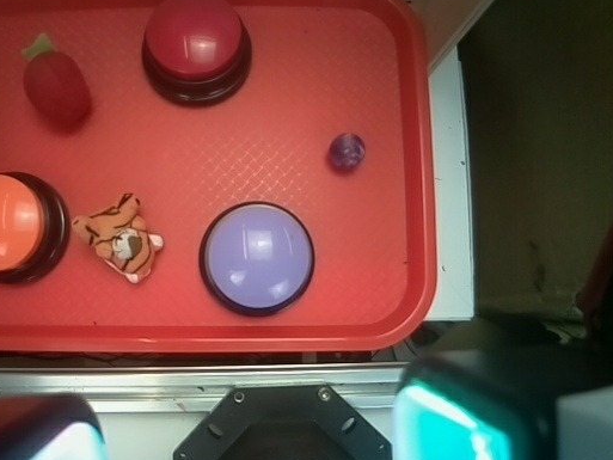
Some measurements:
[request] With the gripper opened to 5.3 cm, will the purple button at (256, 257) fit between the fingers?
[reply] no
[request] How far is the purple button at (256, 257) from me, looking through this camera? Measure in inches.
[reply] The depth is 11 in.
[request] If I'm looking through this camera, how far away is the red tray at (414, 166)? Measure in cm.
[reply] Its depth is about 31 cm.
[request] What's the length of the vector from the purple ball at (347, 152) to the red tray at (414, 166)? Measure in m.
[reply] About 0.06 m.
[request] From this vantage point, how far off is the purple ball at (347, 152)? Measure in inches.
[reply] Maybe 12 in.
